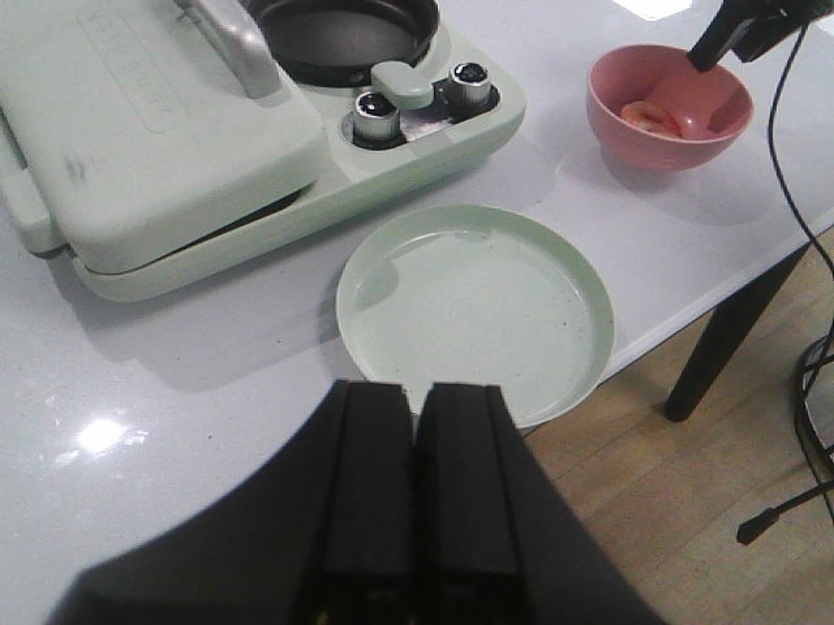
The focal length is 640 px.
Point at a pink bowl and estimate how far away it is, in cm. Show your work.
Location: (710, 104)
Endpoints: (587, 99), (751, 117)
Span in pixels = √((751 - 587)² + (117 - 99)²) = 165 px
True span ≈ 13.2 cm
Depth = focal length × true span / span in pixels = 640 × 13.2 / 165 = 51.2 cm
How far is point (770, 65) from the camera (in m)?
0.670
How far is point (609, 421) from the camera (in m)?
1.273
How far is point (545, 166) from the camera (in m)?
0.550
